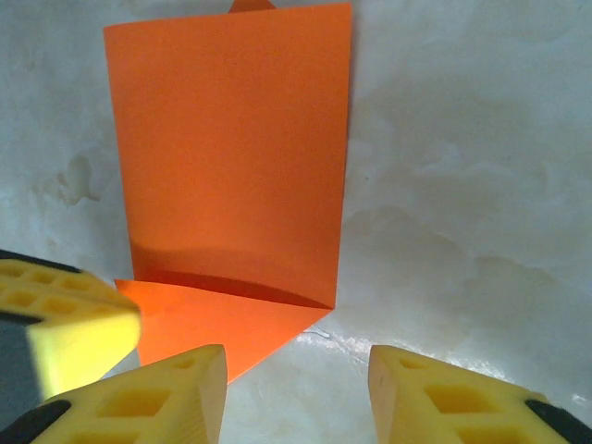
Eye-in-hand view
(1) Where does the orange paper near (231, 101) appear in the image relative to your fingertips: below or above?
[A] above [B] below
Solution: A
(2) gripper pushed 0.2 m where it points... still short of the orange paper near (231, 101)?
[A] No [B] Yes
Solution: A
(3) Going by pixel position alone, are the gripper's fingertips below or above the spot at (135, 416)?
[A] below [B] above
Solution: B
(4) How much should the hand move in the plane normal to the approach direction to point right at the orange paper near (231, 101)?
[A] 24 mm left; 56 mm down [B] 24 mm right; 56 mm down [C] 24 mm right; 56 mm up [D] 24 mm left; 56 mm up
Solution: D
